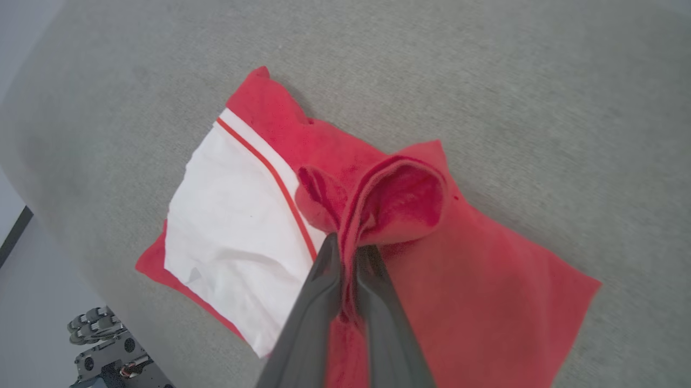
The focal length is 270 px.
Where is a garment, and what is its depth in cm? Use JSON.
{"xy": [521, 314], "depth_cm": 14.7}
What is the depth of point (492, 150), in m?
0.174
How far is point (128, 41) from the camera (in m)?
0.276
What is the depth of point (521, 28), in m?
0.194
